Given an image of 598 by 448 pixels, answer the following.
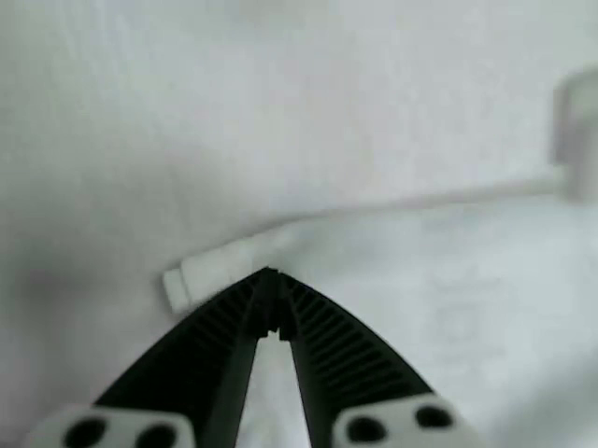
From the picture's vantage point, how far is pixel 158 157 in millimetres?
119

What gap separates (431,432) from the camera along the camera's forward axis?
7.4cm

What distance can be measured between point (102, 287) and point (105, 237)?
0.017 m

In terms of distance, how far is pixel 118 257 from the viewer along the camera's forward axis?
5.11 inches

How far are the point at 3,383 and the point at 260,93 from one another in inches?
5.11

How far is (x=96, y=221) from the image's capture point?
12.5cm

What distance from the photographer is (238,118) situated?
11.4 centimetres

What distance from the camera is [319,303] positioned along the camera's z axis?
0.119 metres

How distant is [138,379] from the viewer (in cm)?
8.9

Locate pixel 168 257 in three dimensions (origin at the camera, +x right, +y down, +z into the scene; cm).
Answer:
(-4.1, 1.0, 13.2)

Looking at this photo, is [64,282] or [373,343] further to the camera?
[64,282]

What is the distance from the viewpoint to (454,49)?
0.346ft

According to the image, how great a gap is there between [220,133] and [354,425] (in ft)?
0.261

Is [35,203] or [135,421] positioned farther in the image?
[35,203]

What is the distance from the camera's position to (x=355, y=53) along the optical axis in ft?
0.349

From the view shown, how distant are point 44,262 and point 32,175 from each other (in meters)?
0.027

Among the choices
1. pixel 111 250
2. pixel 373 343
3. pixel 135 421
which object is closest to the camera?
pixel 135 421

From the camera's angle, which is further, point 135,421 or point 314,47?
point 314,47

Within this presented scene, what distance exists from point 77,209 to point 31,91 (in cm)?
3.4

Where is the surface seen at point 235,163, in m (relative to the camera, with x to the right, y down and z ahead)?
(-0.018, -0.017, 0.119)

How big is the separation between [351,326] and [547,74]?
0.266ft

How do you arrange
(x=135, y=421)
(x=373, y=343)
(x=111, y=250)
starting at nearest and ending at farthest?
(x=135, y=421), (x=373, y=343), (x=111, y=250)

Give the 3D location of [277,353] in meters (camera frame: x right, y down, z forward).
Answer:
(-0.007, 0.044, 0.144)
